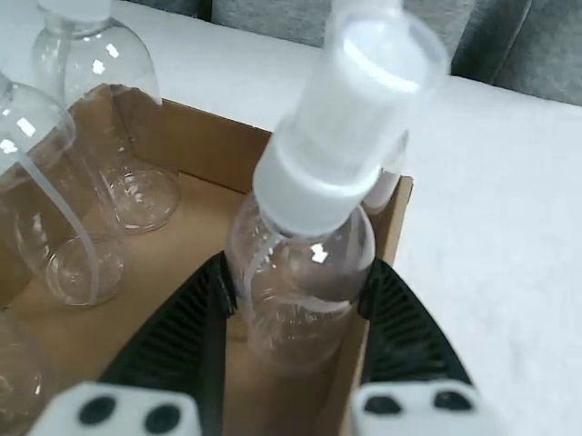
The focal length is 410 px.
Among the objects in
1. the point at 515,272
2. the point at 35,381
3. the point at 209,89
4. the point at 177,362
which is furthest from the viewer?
the point at 209,89

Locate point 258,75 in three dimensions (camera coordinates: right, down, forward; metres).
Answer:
(-0.030, -0.102, 0.292)

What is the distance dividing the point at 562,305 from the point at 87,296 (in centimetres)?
22.8

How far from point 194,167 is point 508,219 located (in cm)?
18.2

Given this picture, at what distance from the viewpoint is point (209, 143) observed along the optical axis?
20.0 centimetres

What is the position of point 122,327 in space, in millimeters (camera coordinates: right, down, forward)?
(-76, 47, 176)

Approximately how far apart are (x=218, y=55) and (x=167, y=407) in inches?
10.91

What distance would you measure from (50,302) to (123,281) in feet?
0.098

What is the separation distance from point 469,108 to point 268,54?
0.153 meters

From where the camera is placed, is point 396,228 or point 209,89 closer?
point 396,228

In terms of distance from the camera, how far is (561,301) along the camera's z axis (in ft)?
0.696

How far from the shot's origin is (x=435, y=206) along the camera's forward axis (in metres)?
0.240

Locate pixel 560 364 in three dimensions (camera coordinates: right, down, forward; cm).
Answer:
(12.2, 6.9, 19.2)

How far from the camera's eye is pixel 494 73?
0.995 ft

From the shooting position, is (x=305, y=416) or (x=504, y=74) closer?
(x=305, y=416)

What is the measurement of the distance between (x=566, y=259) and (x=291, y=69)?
215 millimetres

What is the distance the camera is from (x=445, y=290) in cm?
20.8

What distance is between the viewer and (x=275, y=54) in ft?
1.011

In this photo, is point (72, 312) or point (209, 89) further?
point (209, 89)

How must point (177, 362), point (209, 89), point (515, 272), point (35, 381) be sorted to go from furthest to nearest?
point (209, 89) > point (515, 272) > point (35, 381) > point (177, 362)

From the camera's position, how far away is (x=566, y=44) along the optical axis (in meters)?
0.261

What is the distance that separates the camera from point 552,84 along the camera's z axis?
28.3cm

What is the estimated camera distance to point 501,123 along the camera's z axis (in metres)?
0.292
